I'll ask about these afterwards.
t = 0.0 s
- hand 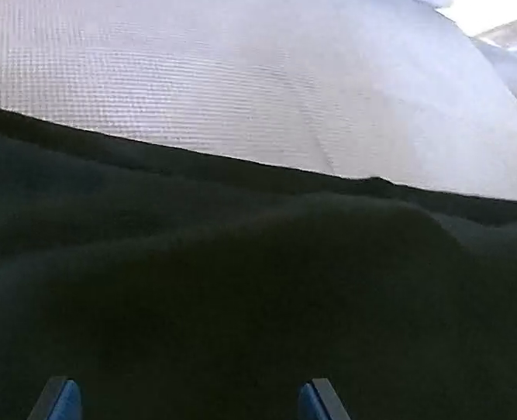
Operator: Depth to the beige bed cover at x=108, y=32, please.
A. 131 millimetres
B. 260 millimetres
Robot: B
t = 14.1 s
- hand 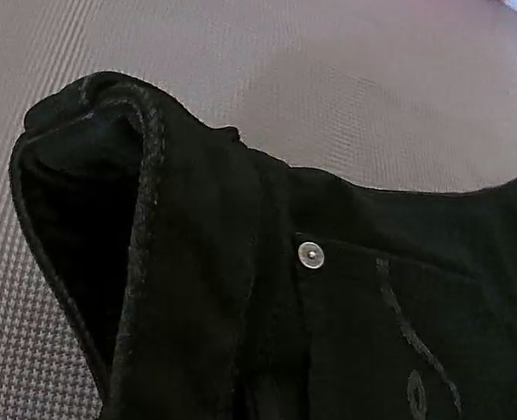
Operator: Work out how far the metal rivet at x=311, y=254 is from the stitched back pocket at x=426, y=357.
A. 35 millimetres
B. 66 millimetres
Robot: B
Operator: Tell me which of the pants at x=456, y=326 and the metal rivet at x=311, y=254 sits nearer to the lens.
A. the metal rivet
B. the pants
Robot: A
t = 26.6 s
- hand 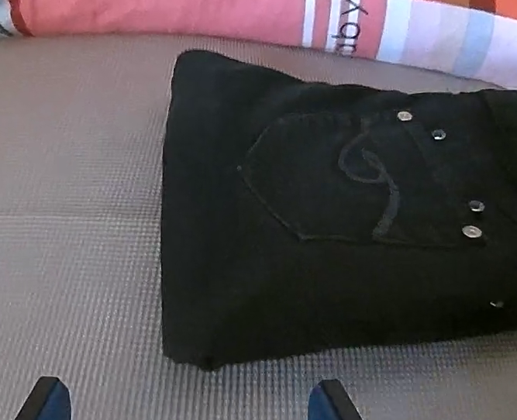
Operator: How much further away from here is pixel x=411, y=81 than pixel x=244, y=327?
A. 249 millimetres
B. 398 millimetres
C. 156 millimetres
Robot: A
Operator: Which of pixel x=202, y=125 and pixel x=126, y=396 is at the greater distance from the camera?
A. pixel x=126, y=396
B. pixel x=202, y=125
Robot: B
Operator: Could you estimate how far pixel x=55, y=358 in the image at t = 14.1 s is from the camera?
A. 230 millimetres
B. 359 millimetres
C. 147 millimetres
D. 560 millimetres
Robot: C
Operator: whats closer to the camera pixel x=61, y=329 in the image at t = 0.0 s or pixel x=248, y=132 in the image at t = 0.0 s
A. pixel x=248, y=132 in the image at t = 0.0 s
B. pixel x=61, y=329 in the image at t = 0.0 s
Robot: B
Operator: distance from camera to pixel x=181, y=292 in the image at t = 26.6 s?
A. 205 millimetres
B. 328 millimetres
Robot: A
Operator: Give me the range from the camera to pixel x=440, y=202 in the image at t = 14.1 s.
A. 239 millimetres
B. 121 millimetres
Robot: A
